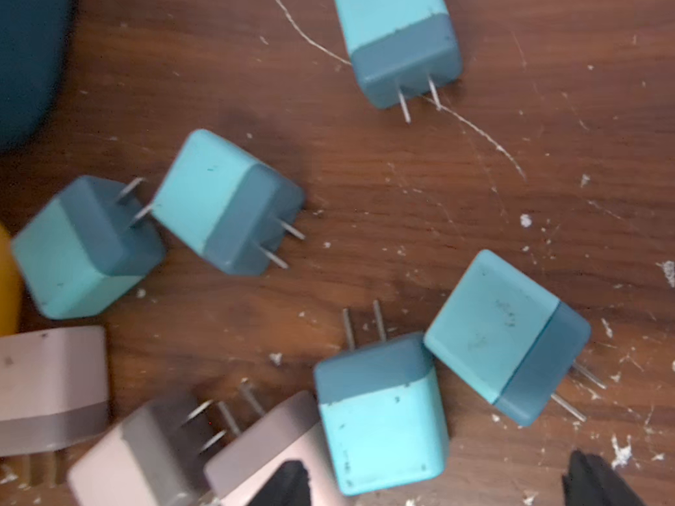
Work out how far the teal plug located at 382,425 is from the camera's viewpoint. Measure in mm. Format: JSON -> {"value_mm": 162}
I'd like the distance from the camera to the spot at 232,311. Measure in mm. Format: JSON -> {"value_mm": 220}
How far into the scene is the spot at 27,312, counting from the camera? Measure in mm. Format: JSON -> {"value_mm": 254}
How much distance separates the camera from the spot at 183,489? Measure in mm. Format: JSON -> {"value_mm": 189}
From the spot at 616,178, how far is the teal plug located at 382,425? Measure in mm. Format: JSON -> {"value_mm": 134}
Say the depth of the spot at 304,401. Measure in mm. Format: JSON -> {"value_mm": 182}
Which one is deeper in the image, the spot at 141,428 or the spot at 616,178? Format: JSON -> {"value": "spot at 141,428"}
Report the depth value at the spot at 610,156. Measure in mm. Format: JSON -> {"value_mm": 167}
